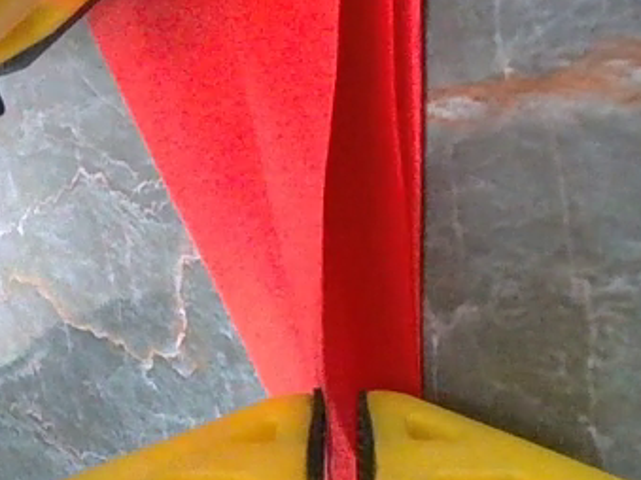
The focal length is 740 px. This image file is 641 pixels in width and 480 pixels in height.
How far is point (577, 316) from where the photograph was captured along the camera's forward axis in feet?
0.241

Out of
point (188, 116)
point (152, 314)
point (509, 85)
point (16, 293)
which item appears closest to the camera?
point (509, 85)

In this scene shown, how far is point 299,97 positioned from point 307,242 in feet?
0.063

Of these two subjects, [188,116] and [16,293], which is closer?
[188,116]

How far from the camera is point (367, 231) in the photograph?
3.54 inches

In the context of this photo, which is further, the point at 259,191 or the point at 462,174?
the point at 259,191

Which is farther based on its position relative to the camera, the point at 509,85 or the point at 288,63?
the point at 288,63

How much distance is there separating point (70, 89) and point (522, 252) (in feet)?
0.369

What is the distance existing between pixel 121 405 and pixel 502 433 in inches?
4.31

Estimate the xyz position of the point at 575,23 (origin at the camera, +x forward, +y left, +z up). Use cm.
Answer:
(6.6, -2.4, 2.0)

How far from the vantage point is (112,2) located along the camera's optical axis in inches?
4.93

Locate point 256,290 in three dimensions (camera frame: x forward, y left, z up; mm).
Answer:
(112, 10, -7)

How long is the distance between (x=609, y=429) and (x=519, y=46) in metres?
0.039

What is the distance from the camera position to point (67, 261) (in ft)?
0.577

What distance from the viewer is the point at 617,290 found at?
6.9 centimetres

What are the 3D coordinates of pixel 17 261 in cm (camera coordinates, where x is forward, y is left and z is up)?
(20.5, 8.2, -0.5)

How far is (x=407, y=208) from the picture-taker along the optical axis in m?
0.085

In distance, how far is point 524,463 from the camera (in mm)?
75

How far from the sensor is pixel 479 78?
7.5 centimetres

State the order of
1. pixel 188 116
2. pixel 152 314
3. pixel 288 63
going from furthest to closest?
1. pixel 152 314
2. pixel 188 116
3. pixel 288 63

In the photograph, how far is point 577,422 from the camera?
0.077m

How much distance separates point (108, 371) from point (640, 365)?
12.8 cm

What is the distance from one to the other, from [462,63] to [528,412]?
0.038 m
